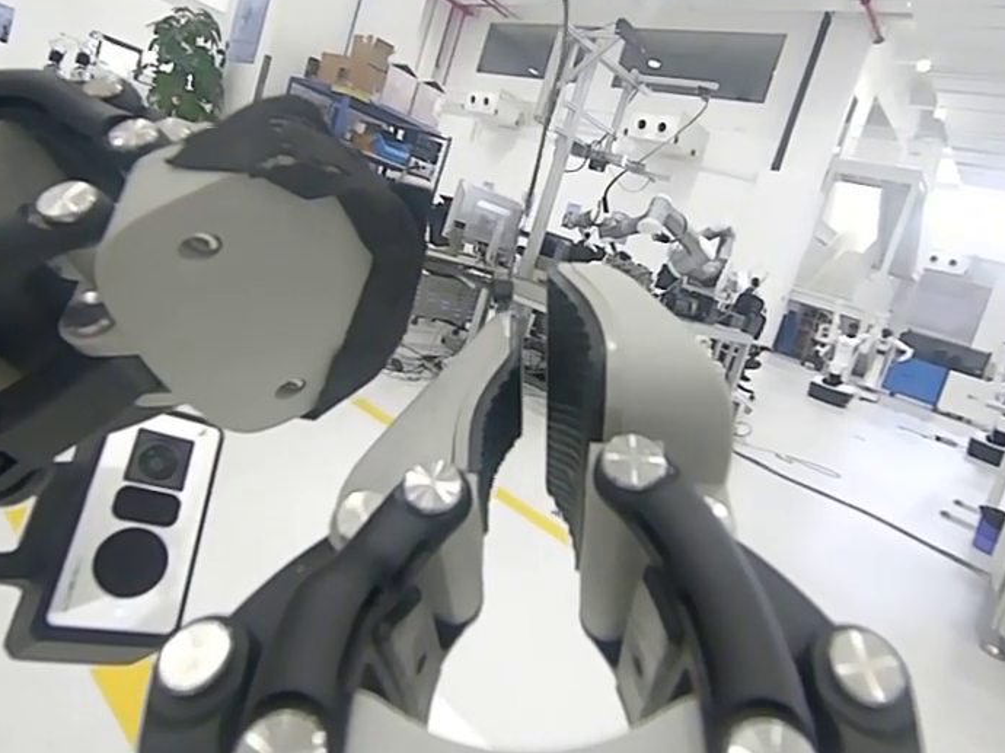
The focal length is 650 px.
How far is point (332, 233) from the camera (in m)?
0.104
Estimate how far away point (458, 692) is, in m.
1.496
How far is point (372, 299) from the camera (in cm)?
11.9
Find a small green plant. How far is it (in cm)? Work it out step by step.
Location: (187, 56)
Edges: (149, 64), (223, 64)
Span in the image = 223 - 149 = 74 px
True span ≈ 54.6 cm
Depth = focal length · true span / span in the image = 650 · 54.6 / 74 = 479.6 cm
